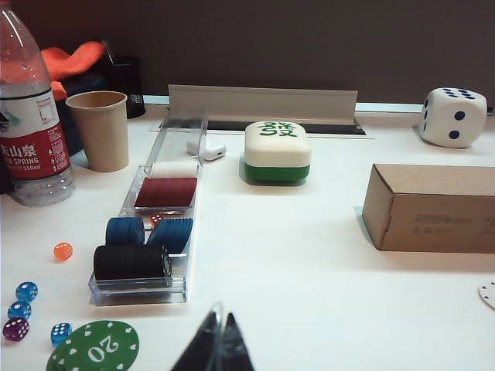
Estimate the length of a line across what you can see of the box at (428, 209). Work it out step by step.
True span ≈ 8.7 cm
Edges: (428, 250), (430, 165)
Apparent span = √((430 − 428)² + (250 − 165)²) = 85 px
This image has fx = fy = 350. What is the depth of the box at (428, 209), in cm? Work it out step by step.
Depth = focal length × true span / apparent span = 350 × 8.7 / 85 = 35.8 cm
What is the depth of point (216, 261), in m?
0.330
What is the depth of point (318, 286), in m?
0.307
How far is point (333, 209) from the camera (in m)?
0.413
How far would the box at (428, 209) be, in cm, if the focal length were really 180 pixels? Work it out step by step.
Depth = focal length × true span / apparent span = 180 × 8.7 / 85 = 18.4 cm
